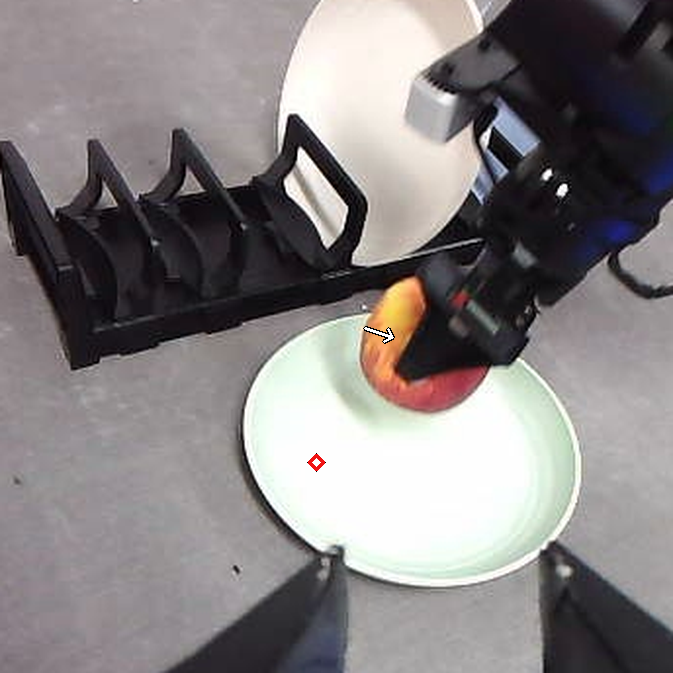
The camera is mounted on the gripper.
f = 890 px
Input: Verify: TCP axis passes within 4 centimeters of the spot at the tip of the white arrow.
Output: no
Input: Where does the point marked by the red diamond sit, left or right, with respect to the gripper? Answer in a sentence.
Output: For alignment with the point marked by the red diamond, the direction of travel is left.
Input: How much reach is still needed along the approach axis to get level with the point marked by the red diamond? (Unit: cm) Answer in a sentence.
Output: Along where the gripper points, the separation between its tips and the point marked by the red diamond is 35.5 centimeters.
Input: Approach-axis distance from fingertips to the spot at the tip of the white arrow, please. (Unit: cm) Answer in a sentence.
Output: In the gripper's forward direction, the gap from the tips to the spot at the tip of the white arrow measures 34.2 centimeters.
